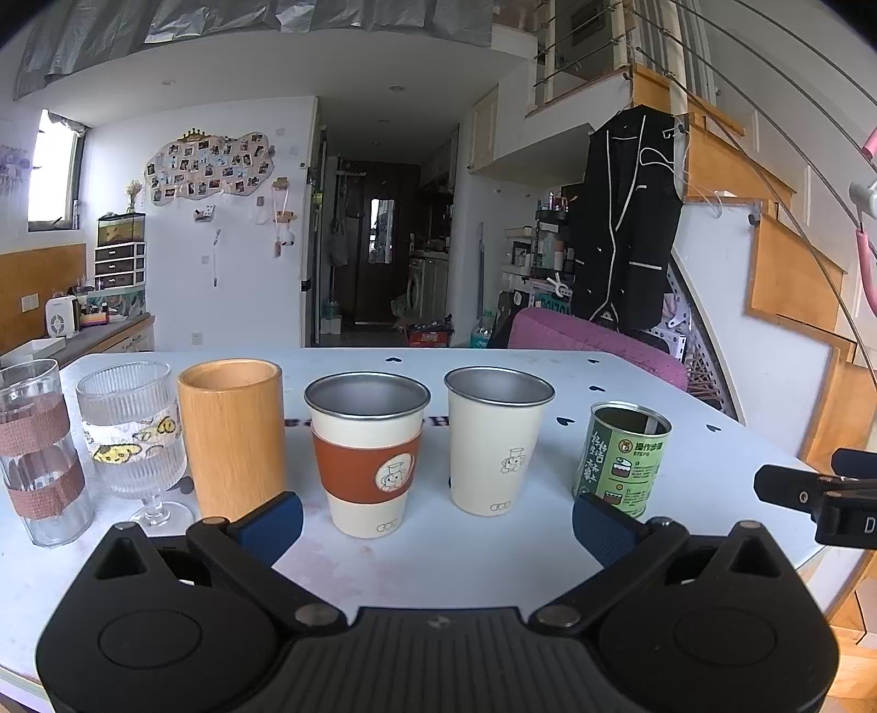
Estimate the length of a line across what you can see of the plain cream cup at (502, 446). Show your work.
Actual span ~ 12.3 cm
Opposite edges: (498, 367), (506, 513)
Span in the image = sqrt((506 - 498)**2 + (513 - 367)**2) = 146 px
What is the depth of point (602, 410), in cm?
34.3
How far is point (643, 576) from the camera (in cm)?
6.8
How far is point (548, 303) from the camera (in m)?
1.66
